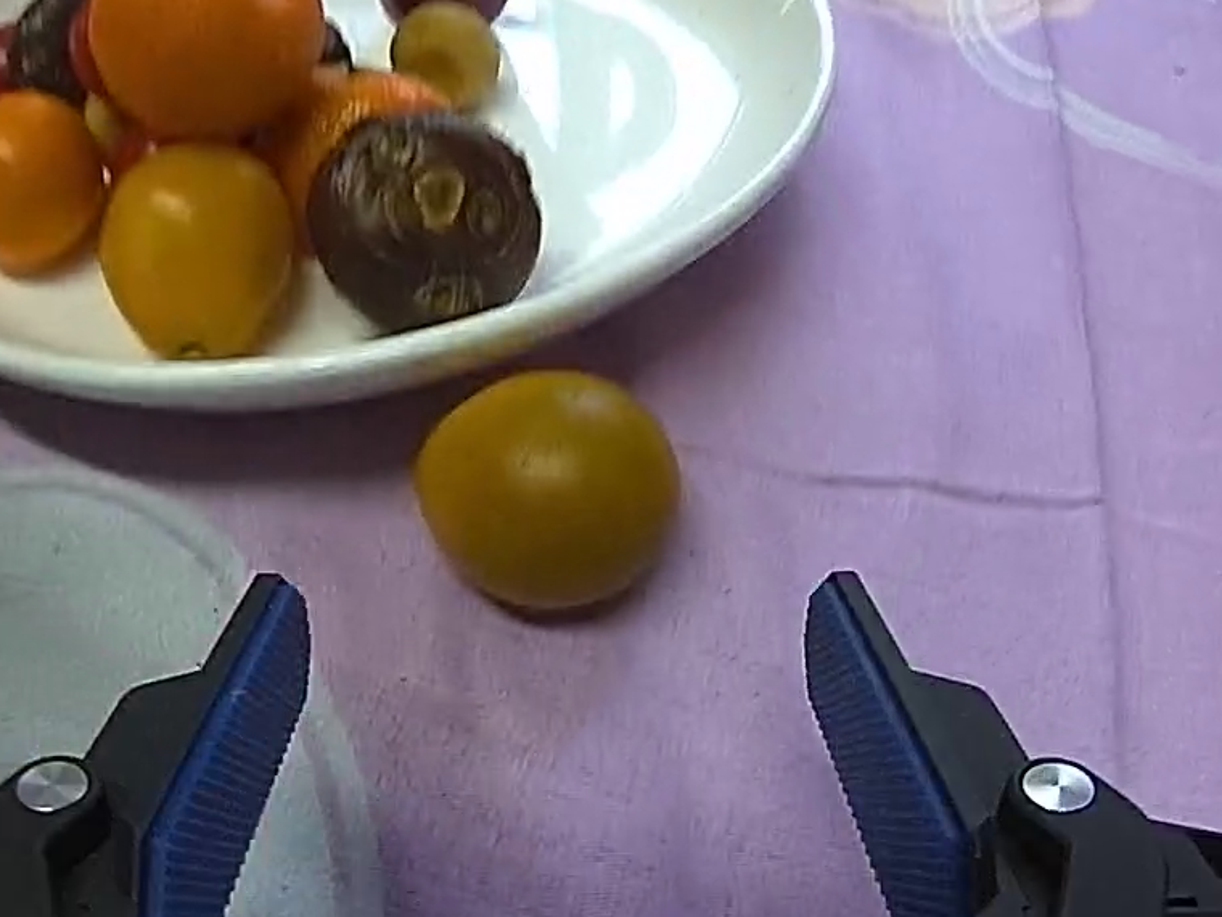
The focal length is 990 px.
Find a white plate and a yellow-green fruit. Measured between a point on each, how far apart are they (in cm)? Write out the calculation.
White plate: pixel (666, 39), depth ≈ 26.3 cm
Yellow-green fruit: pixel (550, 481), depth ≈ 14.4 cm
Difference across the image ≈ 10.7 cm
Depth difference = 26.3 - 14.4 = 11.9 cm
Distance = √(difference across the image² + depth difference²) = √(10.7² + 11.9²) = 16.0 cm
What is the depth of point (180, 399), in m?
0.149
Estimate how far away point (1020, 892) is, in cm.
6.5
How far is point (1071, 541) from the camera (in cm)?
16.7
